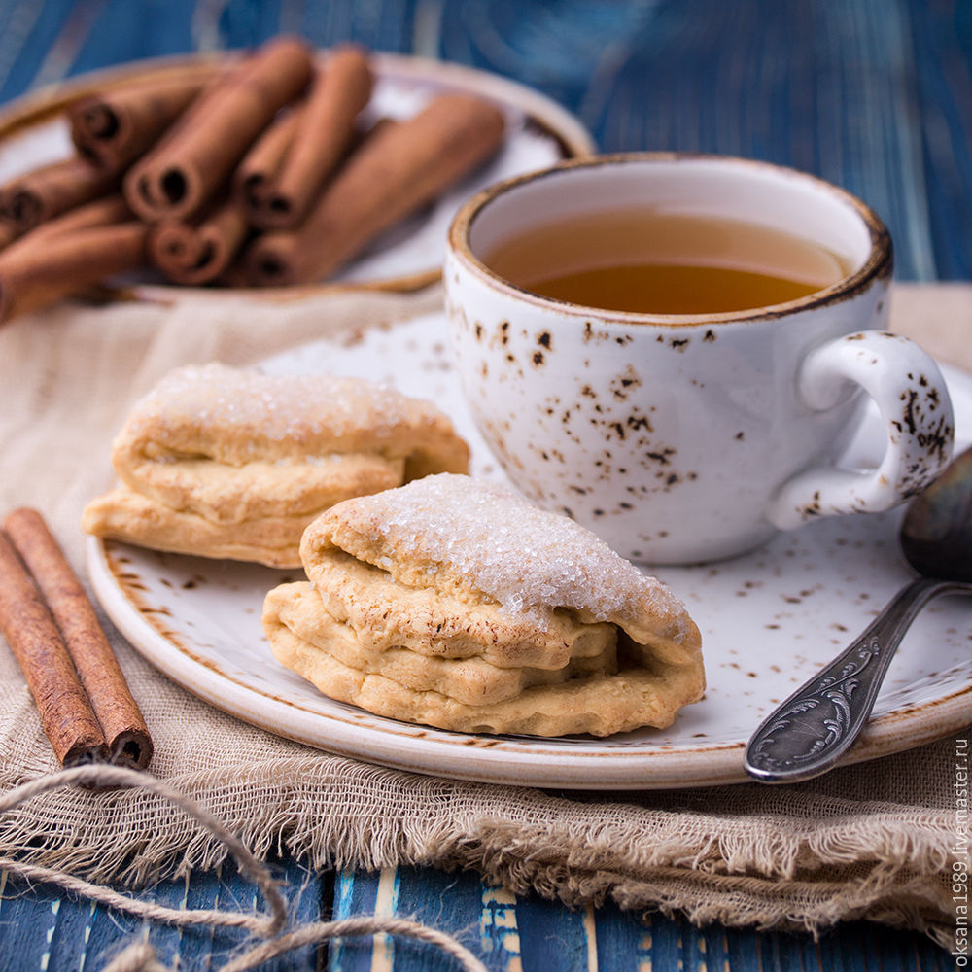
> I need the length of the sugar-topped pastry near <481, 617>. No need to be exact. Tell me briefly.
Roughly 72 mm.
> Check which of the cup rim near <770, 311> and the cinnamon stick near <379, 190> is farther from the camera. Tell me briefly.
Farther: the cinnamon stick
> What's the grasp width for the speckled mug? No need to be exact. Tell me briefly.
Roughly 99 mm.
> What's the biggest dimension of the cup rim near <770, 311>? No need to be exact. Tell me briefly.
close to 84 mm
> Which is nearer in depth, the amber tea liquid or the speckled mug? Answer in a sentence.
That would be the speckled mug.
